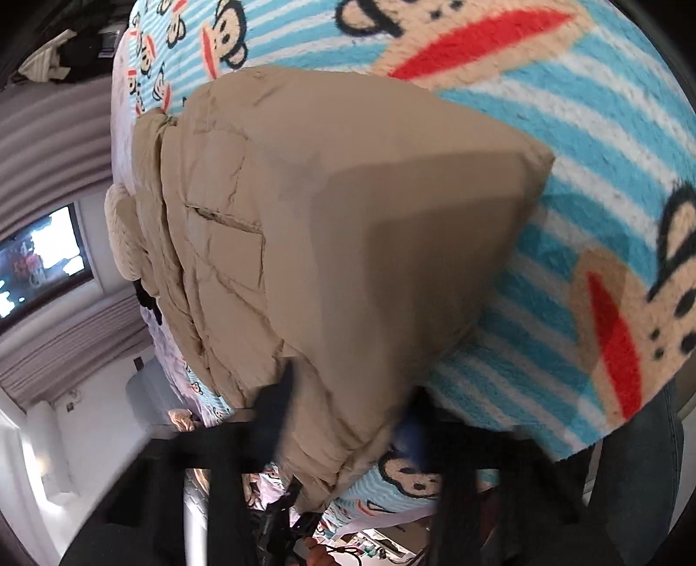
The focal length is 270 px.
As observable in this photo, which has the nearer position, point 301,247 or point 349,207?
point 349,207

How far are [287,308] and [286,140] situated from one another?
0.071m

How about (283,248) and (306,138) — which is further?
(283,248)

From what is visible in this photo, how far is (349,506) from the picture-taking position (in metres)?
0.250

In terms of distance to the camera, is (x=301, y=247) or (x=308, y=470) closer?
(x=301, y=247)

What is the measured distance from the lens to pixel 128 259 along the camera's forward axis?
26.68 inches

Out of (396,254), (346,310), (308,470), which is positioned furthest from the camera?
(308,470)

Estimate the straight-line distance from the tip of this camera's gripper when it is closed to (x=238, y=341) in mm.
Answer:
94

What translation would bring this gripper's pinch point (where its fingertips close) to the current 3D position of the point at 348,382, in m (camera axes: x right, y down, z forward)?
(0.002, -0.003, -0.026)

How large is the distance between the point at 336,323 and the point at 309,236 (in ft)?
0.105

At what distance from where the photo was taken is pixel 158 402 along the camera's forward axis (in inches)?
55.57

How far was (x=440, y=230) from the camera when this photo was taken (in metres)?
0.059

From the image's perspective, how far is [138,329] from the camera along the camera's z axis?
76.58 inches

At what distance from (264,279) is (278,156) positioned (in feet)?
0.198

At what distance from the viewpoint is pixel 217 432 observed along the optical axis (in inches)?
2.68

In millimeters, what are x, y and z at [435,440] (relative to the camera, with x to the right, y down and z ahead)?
(28, 42, 67)

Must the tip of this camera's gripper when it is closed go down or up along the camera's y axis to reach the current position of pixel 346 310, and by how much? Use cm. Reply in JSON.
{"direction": "up", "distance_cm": 3.2}

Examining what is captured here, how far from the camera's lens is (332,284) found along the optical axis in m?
0.087

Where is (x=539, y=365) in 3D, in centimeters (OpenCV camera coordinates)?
(6.6, 2.2, 6.9)

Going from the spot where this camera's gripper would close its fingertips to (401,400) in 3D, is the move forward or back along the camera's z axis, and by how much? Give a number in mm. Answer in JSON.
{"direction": "back", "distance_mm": 41}

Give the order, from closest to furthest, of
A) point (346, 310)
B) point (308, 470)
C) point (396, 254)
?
point (396, 254) < point (346, 310) < point (308, 470)

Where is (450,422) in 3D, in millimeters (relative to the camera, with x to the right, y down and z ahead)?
(34, 39, 73)

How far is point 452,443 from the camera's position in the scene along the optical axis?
0.215 feet

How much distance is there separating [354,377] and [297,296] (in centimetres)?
4.0

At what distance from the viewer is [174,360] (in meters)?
1.235

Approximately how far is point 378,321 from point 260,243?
0.239 feet

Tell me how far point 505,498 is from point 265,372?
15.7 centimetres
